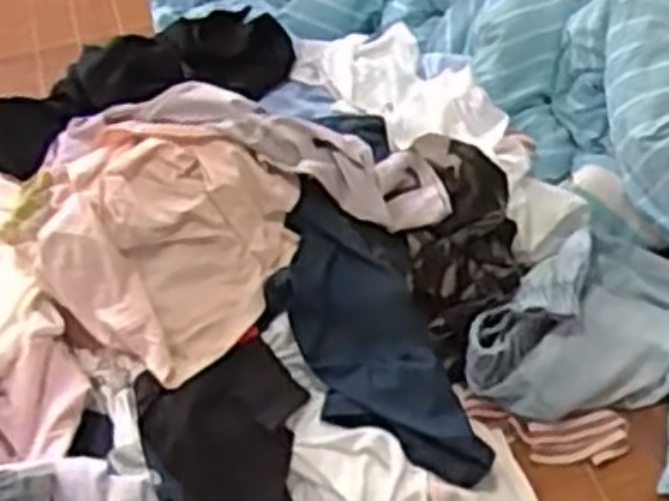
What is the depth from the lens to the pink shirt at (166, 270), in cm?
106.5
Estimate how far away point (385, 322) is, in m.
0.99
